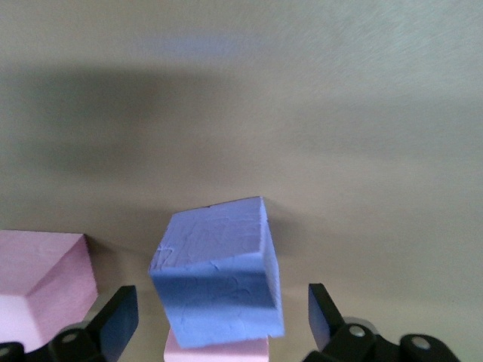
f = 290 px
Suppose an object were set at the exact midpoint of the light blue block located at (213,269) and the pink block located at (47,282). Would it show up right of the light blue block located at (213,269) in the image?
no
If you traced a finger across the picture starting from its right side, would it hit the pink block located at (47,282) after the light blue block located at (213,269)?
yes
